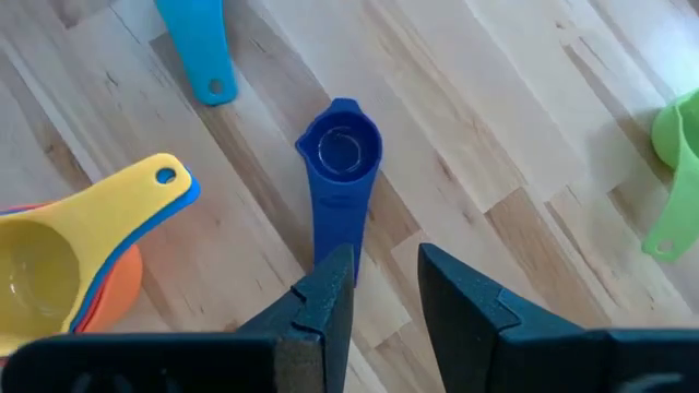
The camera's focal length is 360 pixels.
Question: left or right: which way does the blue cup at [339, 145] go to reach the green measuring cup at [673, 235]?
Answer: right

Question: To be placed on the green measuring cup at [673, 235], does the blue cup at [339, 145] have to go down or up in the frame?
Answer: down

